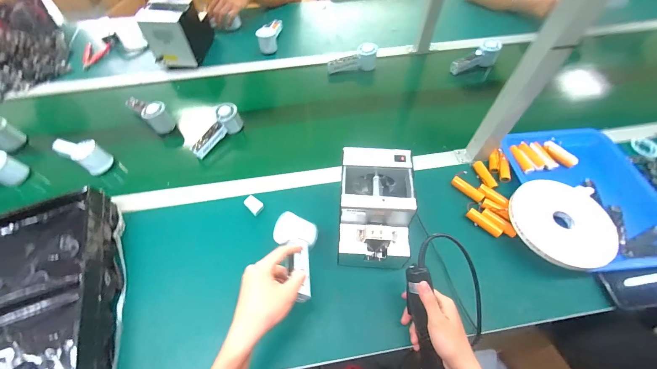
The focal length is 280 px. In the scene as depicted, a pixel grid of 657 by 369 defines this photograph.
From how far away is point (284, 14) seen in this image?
1.057 m

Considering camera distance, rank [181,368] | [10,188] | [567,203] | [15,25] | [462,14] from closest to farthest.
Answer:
[181,368]
[567,203]
[10,188]
[15,25]
[462,14]

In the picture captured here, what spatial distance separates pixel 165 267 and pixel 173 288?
0.046m

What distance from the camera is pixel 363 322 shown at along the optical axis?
0.507 m

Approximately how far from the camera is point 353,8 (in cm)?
107.5

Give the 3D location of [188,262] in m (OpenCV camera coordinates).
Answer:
(-0.286, 0.159, 0.572)

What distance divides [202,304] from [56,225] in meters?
0.331

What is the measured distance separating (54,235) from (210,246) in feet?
0.957

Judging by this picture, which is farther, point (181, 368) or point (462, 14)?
point (462, 14)

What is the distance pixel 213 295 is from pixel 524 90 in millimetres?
703

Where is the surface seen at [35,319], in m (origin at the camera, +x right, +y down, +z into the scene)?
(-0.481, 0.222, 0.460)

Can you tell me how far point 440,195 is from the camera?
2.102ft

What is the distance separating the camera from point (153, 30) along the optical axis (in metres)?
0.780

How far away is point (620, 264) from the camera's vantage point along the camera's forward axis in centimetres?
54.4

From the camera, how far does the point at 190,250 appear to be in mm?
580

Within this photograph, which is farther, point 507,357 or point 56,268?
point 507,357

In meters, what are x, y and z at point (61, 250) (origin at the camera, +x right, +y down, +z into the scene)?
(-0.509, 0.126, 0.535)

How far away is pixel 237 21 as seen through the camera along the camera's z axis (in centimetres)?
98.4

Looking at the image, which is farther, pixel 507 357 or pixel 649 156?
pixel 507 357

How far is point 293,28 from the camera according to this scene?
1043 millimetres

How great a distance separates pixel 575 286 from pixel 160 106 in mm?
970

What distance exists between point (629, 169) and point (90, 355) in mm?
1093

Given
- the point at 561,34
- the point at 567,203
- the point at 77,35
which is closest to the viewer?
the point at 561,34
